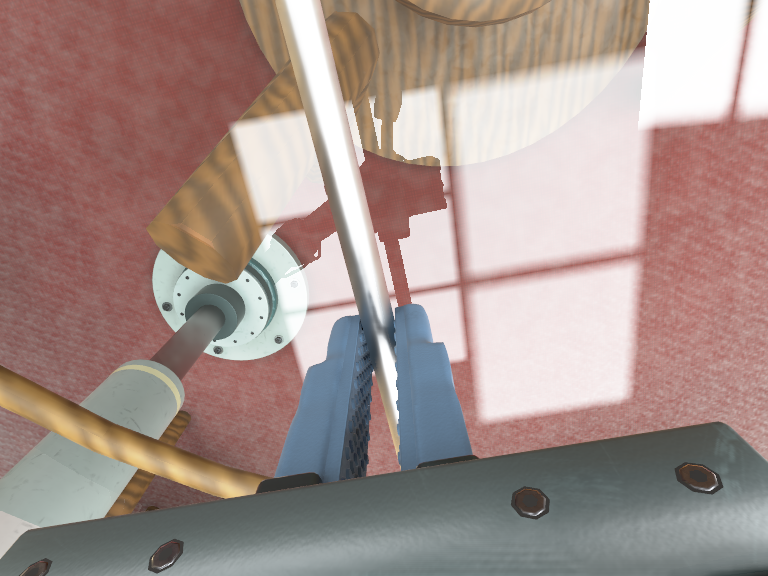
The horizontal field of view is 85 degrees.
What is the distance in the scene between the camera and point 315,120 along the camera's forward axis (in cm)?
11.4

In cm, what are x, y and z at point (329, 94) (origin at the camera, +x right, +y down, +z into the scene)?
(-1.5, -5.2, 11.1)

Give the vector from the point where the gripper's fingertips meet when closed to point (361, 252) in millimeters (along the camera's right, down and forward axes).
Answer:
(-7, -28, -24)

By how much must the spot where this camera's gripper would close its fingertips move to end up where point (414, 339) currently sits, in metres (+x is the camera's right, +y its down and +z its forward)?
(0.009, -0.002, -0.029)

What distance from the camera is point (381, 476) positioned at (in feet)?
0.206

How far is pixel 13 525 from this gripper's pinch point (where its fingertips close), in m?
0.482

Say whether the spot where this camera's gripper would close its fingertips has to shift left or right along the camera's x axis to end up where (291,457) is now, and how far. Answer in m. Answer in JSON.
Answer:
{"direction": "left", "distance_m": 0.019}

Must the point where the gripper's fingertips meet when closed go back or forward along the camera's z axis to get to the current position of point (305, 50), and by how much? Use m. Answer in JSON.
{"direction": "back", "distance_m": 0.045}

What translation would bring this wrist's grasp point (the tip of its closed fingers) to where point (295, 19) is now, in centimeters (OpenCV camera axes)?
(-2.2, -8.4, -4.8)

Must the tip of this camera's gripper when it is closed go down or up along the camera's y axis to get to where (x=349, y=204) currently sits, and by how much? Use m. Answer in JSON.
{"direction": "up", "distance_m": 0.041}

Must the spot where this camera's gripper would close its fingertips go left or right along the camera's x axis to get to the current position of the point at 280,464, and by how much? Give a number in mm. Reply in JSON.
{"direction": "left", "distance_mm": 22}

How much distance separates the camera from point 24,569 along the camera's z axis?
61 millimetres

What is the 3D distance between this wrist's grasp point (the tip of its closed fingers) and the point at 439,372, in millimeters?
49

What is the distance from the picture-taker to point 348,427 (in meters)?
0.097

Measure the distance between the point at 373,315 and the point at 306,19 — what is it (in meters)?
0.084

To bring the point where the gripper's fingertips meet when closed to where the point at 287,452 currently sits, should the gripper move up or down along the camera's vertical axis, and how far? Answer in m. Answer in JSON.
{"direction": "down", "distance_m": 0.019}

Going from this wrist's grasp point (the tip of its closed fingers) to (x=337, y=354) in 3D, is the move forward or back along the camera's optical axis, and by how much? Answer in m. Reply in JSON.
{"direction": "back", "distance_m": 0.027}

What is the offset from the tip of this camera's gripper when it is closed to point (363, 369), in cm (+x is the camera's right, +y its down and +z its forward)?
(-0.6, 0.9, -2.0)
